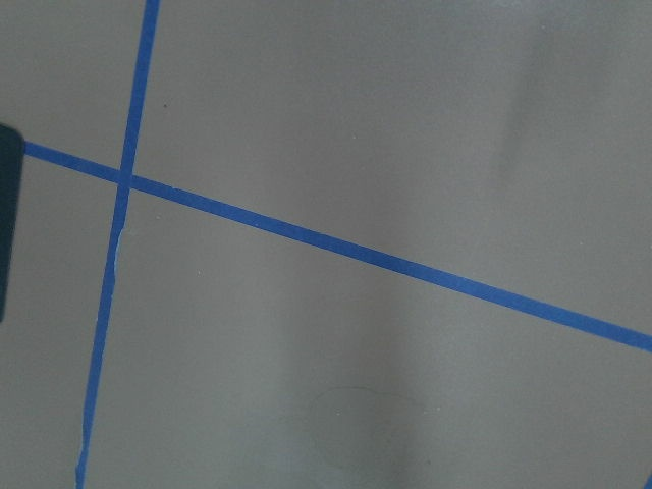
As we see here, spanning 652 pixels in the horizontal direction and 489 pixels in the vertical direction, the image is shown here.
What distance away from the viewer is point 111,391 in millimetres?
377

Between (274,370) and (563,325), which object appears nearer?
(563,325)

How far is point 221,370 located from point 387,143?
0.672 ft

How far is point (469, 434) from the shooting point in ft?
1.06

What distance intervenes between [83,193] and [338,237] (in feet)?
0.63

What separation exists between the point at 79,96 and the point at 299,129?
0.520 feet

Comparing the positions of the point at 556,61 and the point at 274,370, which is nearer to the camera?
the point at 556,61

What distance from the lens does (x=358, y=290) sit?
1.041 ft

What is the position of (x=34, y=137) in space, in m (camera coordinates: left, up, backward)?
(0.212, 0.077, -0.340)

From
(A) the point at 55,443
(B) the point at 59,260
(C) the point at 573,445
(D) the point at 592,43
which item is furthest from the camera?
(A) the point at 55,443

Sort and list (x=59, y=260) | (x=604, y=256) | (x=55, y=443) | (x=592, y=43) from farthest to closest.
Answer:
(x=55, y=443)
(x=59, y=260)
(x=604, y=256)
(x=592, y=43)

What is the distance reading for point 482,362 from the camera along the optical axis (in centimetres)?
31.1

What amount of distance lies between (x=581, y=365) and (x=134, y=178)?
0.32m

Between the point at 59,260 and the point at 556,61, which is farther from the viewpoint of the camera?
the point at 59,260

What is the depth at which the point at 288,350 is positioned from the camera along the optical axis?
0.34 meters

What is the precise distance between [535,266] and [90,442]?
1.233ft

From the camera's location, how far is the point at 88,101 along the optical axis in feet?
1.07

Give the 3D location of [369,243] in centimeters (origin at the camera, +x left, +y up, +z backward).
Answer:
(-2.8, -0.1, -30.9)

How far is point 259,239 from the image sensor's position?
323 mm

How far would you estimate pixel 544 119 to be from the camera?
0.893 feet

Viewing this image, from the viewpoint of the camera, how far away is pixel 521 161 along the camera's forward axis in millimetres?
280

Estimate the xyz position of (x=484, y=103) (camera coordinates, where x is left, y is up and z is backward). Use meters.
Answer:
(-0.093, 0.082, -0.277)

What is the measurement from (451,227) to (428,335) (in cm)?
7.5
